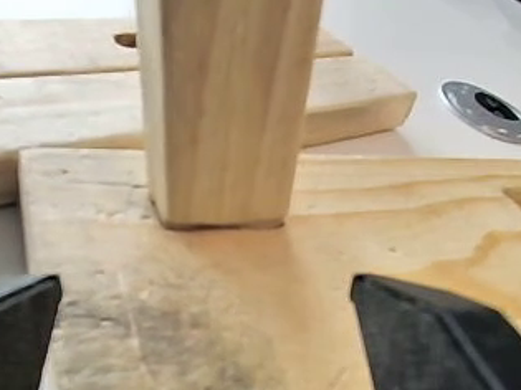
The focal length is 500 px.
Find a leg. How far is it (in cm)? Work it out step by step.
Pixel: (235, 33)
Opposite edges: (138, 40), (316, 40)
Size in pixels = 316 - 138 = 178 px
Real size ≈ 3.8 cm
Depth = focal length × real size / size in pixels = 500 × 3.8 / 178 = 10.7 cm
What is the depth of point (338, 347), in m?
0.116
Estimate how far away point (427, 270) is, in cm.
14.3
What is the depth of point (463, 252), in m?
0.154
